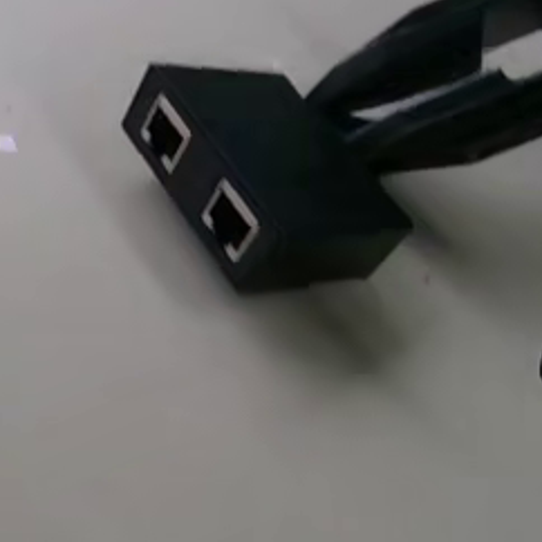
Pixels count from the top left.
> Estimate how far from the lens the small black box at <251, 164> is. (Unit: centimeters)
19.0 centimeters
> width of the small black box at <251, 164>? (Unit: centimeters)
6.1 centimeters
